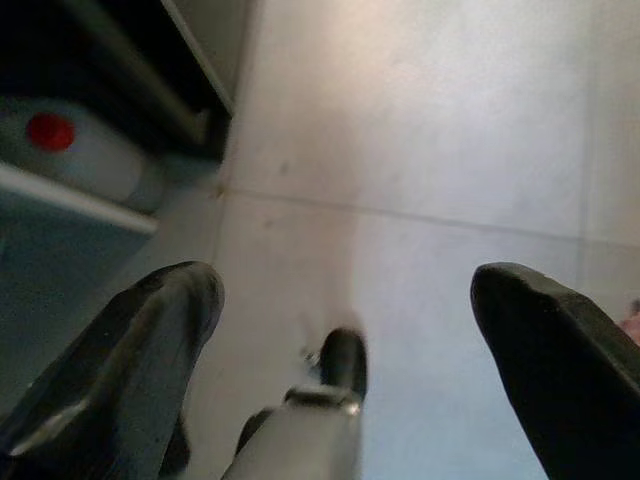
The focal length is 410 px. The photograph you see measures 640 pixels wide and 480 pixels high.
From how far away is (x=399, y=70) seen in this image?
0.682m

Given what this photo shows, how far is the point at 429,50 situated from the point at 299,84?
23.0cm

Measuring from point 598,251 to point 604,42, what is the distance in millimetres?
347

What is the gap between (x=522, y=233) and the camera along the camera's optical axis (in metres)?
0.626

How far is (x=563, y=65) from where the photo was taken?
0.654 meters

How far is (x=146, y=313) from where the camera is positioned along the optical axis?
6.9cm

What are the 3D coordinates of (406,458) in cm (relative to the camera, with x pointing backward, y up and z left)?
(-60.6, -33.2, -13.6)

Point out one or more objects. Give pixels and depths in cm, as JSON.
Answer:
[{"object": "red-capped container", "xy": [86, 151], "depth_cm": 50.4}]

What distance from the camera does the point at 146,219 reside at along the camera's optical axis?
0.672 m

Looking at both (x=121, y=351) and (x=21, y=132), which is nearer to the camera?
(x=121, y=351)

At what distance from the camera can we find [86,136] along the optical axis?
0.496 m

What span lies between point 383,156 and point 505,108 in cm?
21.5

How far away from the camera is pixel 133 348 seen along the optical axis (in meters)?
0.064

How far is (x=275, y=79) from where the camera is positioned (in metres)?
0.707

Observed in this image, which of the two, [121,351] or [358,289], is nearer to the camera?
[121,351]

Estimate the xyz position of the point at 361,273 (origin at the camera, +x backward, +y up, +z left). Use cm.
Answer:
(-64.6, -5.6, -7.1)

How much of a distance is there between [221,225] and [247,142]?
15.1cm

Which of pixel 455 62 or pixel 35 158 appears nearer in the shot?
pixel 35 158
